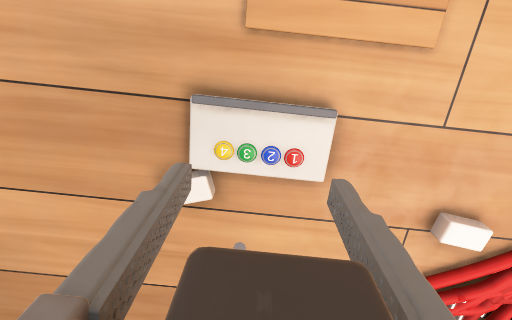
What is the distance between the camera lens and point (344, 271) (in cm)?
4.6

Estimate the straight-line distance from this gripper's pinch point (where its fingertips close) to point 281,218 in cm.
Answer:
16.8

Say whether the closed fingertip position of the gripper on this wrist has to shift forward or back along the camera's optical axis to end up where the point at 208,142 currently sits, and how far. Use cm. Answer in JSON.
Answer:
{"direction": "forward", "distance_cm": 11.2}

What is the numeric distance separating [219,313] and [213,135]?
24.8cm

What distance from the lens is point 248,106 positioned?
26.1 centimetres

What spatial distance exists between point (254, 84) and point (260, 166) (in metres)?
0.081

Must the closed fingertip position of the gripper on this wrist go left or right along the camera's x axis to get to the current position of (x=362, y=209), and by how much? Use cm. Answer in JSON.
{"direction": "right", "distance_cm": 4.7}

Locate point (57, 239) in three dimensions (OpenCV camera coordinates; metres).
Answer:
(-0.239, 0.096, 0.343)

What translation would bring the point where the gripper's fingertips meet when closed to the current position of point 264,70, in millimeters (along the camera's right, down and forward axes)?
(5, -98, 100)

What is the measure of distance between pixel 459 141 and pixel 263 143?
0.652 feet

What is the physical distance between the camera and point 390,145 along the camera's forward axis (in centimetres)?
29.2

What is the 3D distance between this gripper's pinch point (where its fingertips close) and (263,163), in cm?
11.9

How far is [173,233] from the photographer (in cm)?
33.6

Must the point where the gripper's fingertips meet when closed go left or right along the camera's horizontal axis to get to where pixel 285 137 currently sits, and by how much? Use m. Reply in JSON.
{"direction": "right", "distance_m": 0.026}

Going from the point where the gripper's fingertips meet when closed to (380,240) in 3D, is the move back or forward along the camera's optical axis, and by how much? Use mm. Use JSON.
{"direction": "back", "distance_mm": 58}

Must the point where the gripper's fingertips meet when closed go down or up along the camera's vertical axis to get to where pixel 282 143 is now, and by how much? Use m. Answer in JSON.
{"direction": "up", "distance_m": 0.030}

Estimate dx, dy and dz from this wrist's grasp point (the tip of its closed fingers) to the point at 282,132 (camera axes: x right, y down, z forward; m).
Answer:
(0.023, -0.041, 0.107)

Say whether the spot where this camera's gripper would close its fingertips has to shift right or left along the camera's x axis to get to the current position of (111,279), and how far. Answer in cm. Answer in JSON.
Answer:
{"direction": "left", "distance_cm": 4.4}

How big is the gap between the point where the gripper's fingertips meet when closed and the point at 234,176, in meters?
0.143

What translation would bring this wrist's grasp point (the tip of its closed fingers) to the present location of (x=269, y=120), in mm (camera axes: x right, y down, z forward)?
(10, -52, 103)
